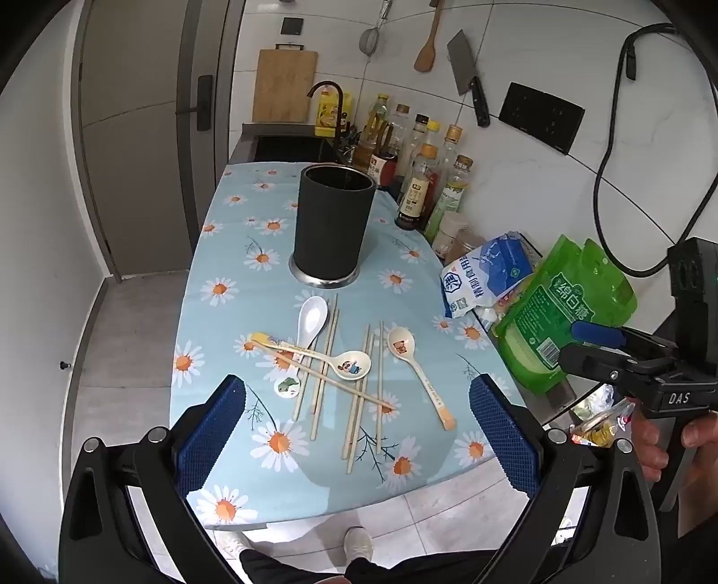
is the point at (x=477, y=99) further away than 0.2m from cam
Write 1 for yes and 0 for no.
1

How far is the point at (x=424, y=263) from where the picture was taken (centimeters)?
53.0

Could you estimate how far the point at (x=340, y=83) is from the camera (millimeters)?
981

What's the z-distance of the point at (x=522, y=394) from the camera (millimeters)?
358

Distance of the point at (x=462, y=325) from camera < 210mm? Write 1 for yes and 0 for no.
0

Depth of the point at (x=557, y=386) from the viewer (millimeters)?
336

